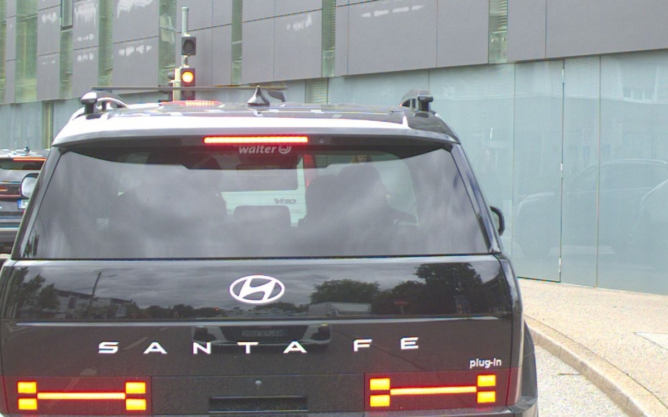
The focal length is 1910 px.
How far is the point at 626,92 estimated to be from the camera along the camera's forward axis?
2247cm

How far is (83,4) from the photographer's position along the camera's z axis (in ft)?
144

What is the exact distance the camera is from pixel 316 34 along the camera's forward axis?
30.9 metres

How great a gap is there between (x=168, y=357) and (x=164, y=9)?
32723 millimetres

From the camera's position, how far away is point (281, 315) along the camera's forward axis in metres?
5.89

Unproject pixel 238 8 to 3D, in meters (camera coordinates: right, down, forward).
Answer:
(-1.70, -3.56, 34.22)

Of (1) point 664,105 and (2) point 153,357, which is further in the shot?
(1) point 664,105

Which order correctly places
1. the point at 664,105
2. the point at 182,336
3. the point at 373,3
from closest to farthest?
the point at 182,336, the point at 664,105, the point at 373,3

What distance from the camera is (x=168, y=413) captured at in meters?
5.81

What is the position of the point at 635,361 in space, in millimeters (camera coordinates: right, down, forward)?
(2096, 1057, 13258)

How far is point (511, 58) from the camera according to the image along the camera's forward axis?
25.0m

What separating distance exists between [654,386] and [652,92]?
10.6m

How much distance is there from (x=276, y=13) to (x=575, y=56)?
33.2ft

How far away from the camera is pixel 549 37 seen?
23.9 m

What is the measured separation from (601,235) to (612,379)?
35.3ft

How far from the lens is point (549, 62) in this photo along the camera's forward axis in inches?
946

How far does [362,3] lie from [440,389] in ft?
77.1

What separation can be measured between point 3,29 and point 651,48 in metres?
36.6

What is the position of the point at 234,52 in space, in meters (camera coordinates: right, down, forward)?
(-1.79, -2.79, 34.50)

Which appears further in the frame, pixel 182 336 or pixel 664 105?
pixel 664 105

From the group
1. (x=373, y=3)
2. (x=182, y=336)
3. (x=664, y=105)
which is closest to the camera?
(x=182, y=336)

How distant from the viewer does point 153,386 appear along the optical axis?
18.9 ft
